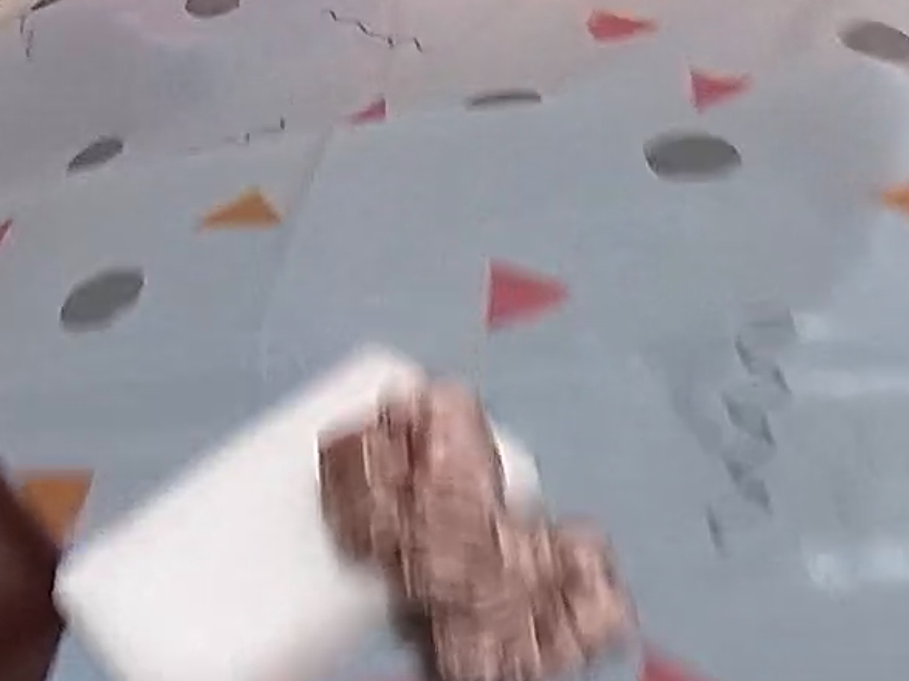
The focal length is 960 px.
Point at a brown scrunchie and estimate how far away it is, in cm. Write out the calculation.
Position in the image: (522, 602)
Edges: (376, 414), (569, 674)
Apparent size = √((569 − 376)² + (674 − 414)²) = 324 px
Actual size ≈ 6.1 cm
Depth = focal length × actual size ÷ apparent size = 960 × 6.1 ÷ 324 = 18.1 cm
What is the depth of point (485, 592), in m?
0.17
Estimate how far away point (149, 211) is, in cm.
33.3
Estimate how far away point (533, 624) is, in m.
0.17
